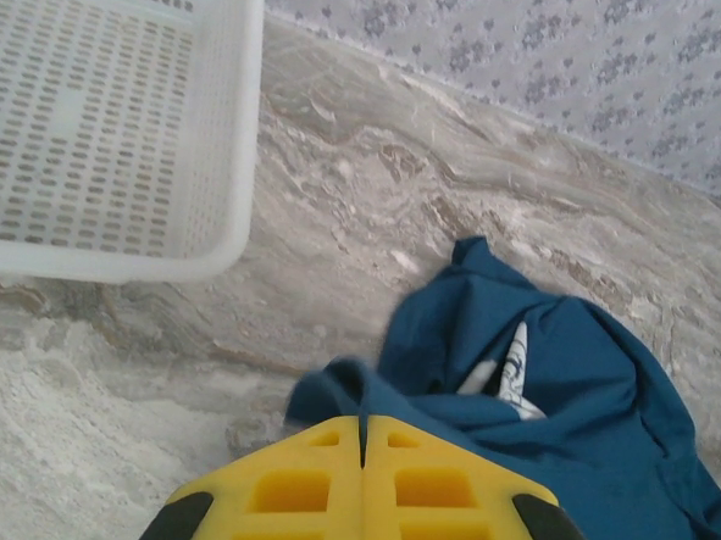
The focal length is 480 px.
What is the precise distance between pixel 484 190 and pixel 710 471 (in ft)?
1.241

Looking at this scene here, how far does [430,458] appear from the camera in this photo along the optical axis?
0.073 m

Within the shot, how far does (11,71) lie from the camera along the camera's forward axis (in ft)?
1.220

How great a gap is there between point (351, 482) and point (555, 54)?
624 millimetres

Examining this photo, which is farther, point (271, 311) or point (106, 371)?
point (271, 311)

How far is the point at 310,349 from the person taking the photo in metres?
0.384

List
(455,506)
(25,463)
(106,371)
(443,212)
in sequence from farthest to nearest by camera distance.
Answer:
(443,212), (106,371), (25,463), (455,506)

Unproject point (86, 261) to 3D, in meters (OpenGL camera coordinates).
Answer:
(-0.141, 0.004, -0.242)

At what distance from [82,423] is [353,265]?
238 millimetres

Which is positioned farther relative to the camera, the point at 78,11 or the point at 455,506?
the point at 78,11

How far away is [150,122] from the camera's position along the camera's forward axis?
0.402 m

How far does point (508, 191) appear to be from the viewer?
55.8 cm

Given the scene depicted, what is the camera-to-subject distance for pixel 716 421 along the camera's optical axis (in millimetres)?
539

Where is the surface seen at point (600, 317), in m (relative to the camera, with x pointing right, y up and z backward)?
(0.228, -0.045, -0.455)

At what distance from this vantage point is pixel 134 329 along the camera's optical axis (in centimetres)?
33.7

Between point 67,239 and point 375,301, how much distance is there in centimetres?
24.5

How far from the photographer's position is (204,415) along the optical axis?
333 mm

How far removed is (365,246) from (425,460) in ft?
1.232

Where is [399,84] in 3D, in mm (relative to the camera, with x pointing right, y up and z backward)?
(46, 217, -559)

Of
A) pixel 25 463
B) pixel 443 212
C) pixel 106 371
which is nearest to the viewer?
pixel 25 463

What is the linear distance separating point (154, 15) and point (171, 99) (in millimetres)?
98

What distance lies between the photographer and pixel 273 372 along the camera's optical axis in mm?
365

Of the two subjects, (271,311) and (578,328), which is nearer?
(271,311)
